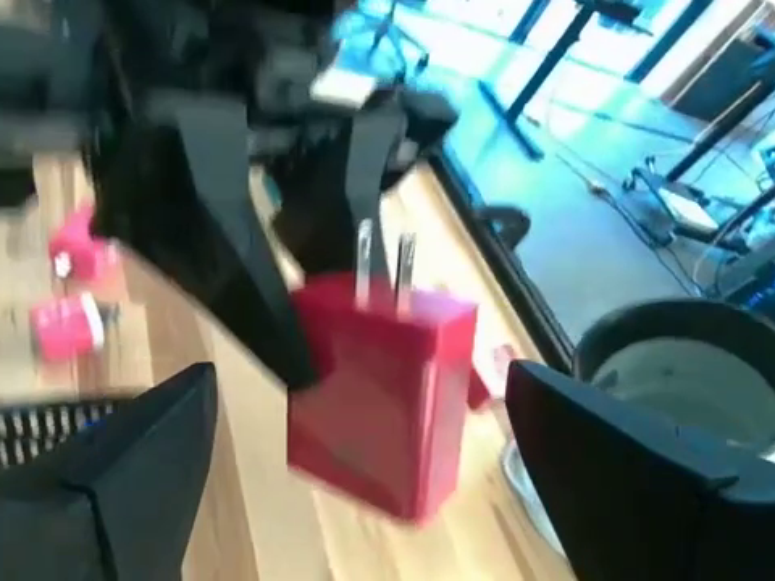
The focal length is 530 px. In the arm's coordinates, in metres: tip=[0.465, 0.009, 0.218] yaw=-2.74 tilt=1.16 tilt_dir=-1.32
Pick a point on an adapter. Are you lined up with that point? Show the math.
Adapter: pixel (381, 392)
Spot straight below the gripper: below the image
Error right in the image ≈ 0.009 m
Error up in the image ≈ 0.008 m
Image right, in the arm's axes = (cos(yaw), sin(yaw)) = (cos(-2.74), sin(-2.74)) = (-0.920, -0.391)
Image up, in the arm's axes = (-sin(yaw), cos(yaw)) = (0.391, -0.920)
Move = error right × image right + error up × image up = 0.009 × (-0.920, -0.391) + 0.008 × (0.391, -0.920) = (-0.005, -0.011) m
Goal = tip + move = (0.465, 0.009) + (-0.005, -0.011) = (0.460, -0.002) m
Length of the move = √((-0.005)² + (-0.011)²) = 0.012 m
Lined up (within 0.02 m)? 0.012 < 0.02, so yes
